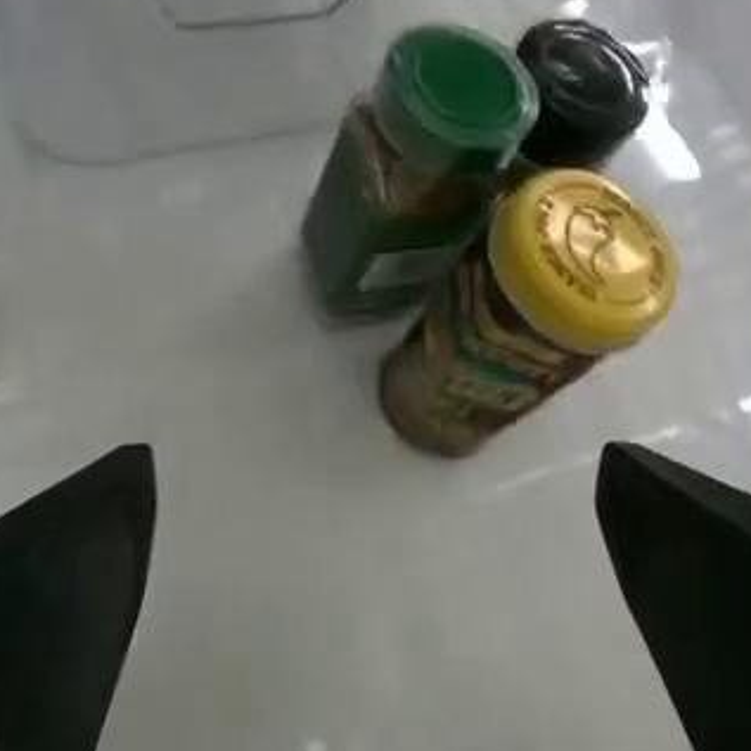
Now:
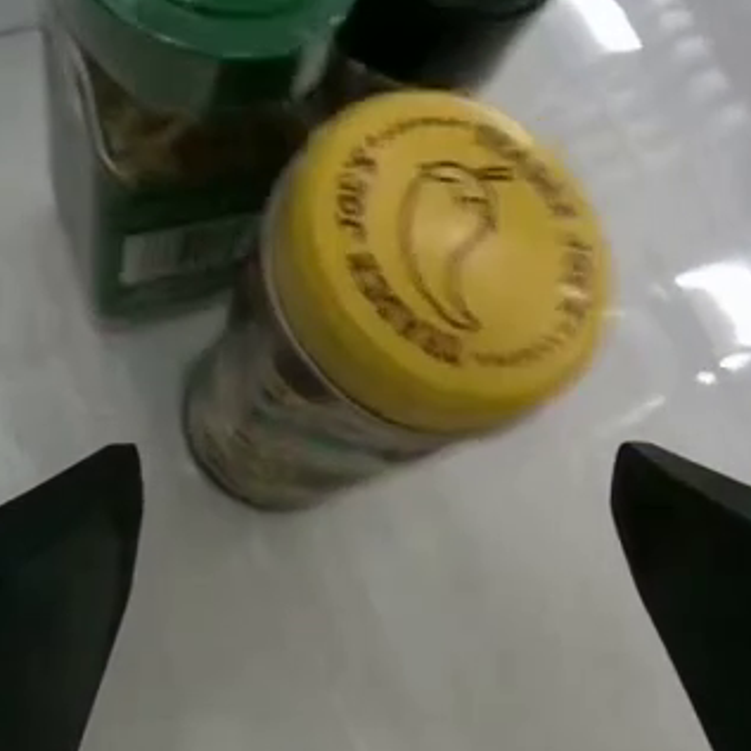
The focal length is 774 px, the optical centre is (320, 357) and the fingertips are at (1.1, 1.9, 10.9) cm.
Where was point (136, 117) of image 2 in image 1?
[404, 175]
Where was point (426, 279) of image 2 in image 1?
[579, 259]
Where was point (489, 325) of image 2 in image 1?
[610, 284]
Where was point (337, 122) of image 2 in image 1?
[528, 181]
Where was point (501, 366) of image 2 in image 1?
[616, 305]
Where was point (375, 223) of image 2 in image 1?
[553, 231]
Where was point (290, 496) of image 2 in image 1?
[457, 437]
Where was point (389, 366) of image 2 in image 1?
[559, 299]
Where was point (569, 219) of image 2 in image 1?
[654, 239]
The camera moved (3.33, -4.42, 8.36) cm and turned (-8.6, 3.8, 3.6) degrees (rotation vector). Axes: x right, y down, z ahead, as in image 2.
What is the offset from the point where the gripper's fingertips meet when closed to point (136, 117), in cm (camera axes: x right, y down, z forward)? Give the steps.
In image 1: (404, 175)
Lens distortion: small
With the camera's turn undone = (404, 175) rotated by (8.6, -3.8, -3.6) degrees = (339, 45)
Disparity in x = 339 - 136 = 203 px
Pixels from centre = 339 - 320 = 19 px
Depth = (focal length * move right - pixels from centre * move ahead) / disparity = (774 * 3.33 - 19 * 8.36) / 203 = (2577.42 - 158.84) / 203 = 2418.58 / 203 = 11.9 cm
Right of the camera = (x - centre x) * depth / focal length = (136 - 320) * 11.9 / 774 = -2.8 cm
Down from the camera = (y - centre y) * depth / focal length = (117 - 357) * 11.9 / 774 = -3.7 cm
From the fingertips = (right, down, depth) - fingertips = (-2.8, -3.7, 11.9) - (1.1, 1.9, 10.9) = (-3.9, -5.6, 1.0) cm
Between the fingers? no
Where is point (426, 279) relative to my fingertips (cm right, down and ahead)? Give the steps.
In image 1: (579, 259)
Lens distortion: small
With the camera's turn undone = (579, 259) rotated by (8.6, -3.8, -3.6) degrees = (520, 126)
Disparity in y = 126 - 279 = -153 px
Pixels from centre = 126 - 357 = -231 px
Depth = (focal length * move down - pixels from centre * move ahead) / disparity = (774 * (-4.42) - (-231) * 8.36) / (-153) = (-3421.08 - (-1931.16)) / (-153) = -1489.92 / (-153) = 9.7 cm
Right of the camera = (x - centre x) * depth / focal length = (426 - 320) * 9.7 / 774 = 1.3 cm
Down from the camera = (y - centre y) * depth / focal length = (279 - 357) * 9.7 / 774 = -1.0 cm
From the fingertips = (right, down, depth) - fingertips = (1.3, -1.0, 9.7) - (1.1, 1.9, 10.9) = (0.2, -2.9, -1.2) cm
Between the fingers? no
